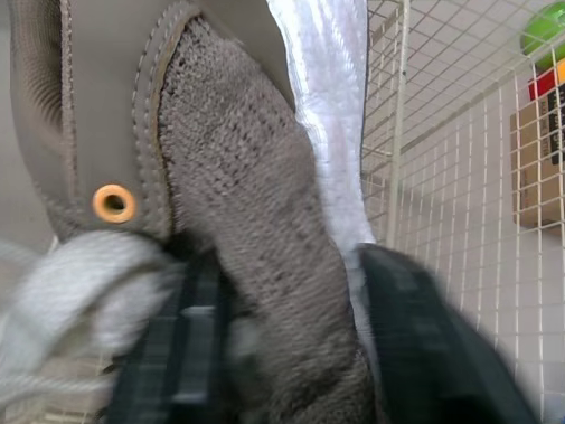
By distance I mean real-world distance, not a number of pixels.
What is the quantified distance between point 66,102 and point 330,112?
0.06m

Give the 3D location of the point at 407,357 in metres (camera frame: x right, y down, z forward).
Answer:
(0.020, 0.023, 0.070)

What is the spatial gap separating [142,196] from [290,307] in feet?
0.12

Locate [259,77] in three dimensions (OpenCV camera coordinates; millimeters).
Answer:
(-5, -27, 88)

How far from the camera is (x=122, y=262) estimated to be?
7.5 centimetres

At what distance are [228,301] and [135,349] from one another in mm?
18

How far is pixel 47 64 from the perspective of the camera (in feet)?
0.29

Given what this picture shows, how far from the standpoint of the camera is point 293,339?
0.08 metres

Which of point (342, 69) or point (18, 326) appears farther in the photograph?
point (342, 69)

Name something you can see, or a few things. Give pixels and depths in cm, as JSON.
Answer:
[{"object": "knit tongue", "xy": [252, 282], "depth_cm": 8.1}]

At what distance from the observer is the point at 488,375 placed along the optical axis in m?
0.07

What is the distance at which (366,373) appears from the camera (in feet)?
0.26

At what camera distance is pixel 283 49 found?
0.317 feet

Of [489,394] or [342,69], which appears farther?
[342,69]

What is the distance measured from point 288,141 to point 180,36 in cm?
2.8

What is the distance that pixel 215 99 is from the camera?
8.3cm

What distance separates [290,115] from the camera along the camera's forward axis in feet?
0.29
